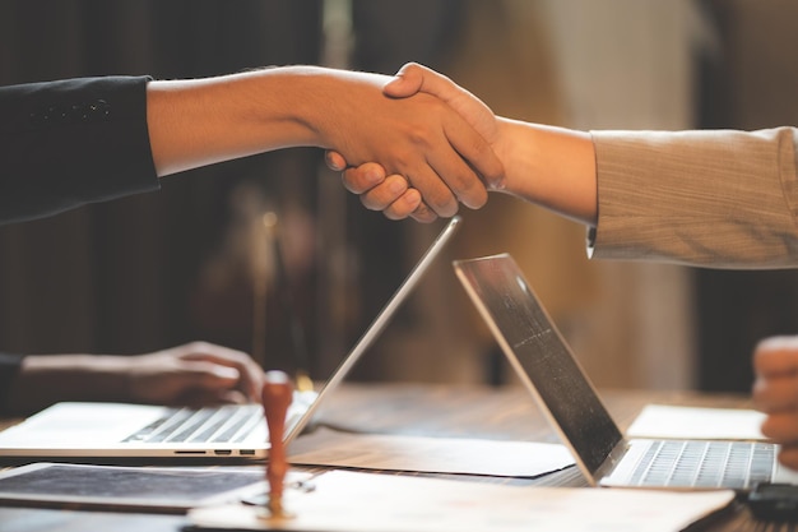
How far apart are the laptop screen bezel near 542,346 and the paper document near 428,453 in real space, point to point (cm)? Round it.
=> 13
How far back from the lens is the paper document near 428,453 (cm)? Round it.
=> 142
